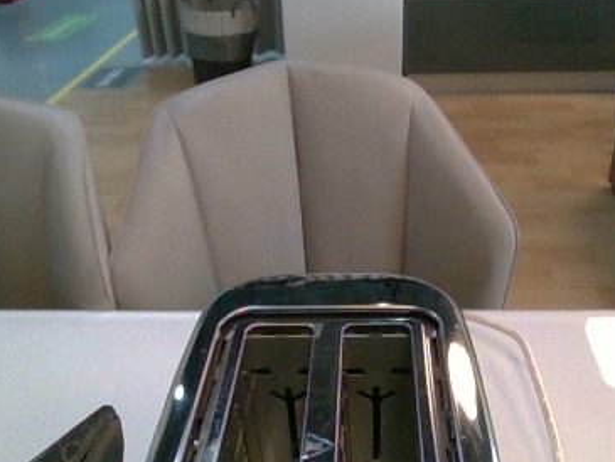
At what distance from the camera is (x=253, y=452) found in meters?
0.37

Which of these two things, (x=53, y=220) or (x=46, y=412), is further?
(x=53, y=220)

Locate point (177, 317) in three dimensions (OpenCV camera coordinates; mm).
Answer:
(-137, 93, 717)

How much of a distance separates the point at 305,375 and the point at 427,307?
0.260 ft

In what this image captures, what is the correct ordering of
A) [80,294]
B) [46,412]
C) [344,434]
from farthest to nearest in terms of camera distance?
[80,294]
[46,412]
[344,434]

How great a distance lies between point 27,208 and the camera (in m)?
0.82

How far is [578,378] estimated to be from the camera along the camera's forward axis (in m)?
0.59

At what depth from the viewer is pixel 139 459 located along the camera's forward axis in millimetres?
539

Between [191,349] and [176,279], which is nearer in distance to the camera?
[191,349]

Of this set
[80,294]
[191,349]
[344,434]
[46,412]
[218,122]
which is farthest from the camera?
[218,122]

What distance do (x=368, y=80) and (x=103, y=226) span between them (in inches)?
14.86

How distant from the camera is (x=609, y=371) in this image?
595 mm

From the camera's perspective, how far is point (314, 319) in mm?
370

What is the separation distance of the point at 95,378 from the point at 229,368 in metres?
0.34

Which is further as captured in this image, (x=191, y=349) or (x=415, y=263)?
(x=415, y=263)

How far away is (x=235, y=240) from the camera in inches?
34.18

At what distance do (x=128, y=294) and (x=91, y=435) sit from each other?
0.69 metres

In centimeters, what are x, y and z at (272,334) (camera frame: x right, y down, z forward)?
(-1.9, 5.7, 36.9)

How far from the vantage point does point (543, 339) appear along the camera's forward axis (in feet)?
2.10

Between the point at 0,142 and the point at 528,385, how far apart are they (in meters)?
0.67

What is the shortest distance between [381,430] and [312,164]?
1.743ft

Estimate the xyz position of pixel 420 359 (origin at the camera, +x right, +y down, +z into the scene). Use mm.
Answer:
(58, 66, 339)

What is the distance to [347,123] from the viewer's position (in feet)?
2.88
